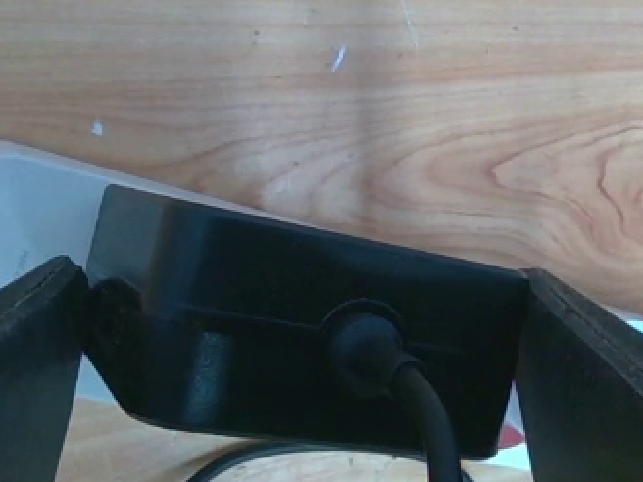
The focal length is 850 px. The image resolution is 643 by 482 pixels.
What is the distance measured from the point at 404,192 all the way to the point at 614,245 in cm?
7.7

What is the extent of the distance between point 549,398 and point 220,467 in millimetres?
117

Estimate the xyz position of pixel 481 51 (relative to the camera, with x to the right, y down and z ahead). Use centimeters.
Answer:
(4.4, -5.3, 23.3)

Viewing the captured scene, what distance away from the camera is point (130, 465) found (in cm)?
21.3

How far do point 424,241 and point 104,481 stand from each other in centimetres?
10.4

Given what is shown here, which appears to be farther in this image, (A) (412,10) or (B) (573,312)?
(A) (412,10)

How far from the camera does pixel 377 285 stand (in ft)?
0.416

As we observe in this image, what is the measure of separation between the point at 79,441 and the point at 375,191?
3.84 inches

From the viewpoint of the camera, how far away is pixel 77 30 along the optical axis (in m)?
0.189

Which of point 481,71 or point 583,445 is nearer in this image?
point 583,445

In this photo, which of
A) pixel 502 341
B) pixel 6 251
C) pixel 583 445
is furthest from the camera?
pixel 6 251

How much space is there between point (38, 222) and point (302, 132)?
0.070m

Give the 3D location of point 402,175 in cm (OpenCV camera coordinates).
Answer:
(2.2, -1.8, 23.0)

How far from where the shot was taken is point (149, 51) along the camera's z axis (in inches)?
7.72

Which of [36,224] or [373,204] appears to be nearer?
[36,224]

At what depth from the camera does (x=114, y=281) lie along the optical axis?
0.133 m

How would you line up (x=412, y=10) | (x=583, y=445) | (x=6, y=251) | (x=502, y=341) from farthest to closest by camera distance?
(x=412, y=10), (x=6, y=251), (x=502, y=341), (x=583, y=445)

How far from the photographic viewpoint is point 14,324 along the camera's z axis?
0.111 meters

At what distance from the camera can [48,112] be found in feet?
0.622

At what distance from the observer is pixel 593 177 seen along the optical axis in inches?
10.11

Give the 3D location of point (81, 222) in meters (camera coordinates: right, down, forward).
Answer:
(-0.053, -0.004, 0.185)

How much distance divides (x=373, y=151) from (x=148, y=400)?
0.120 meters

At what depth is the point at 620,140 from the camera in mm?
259
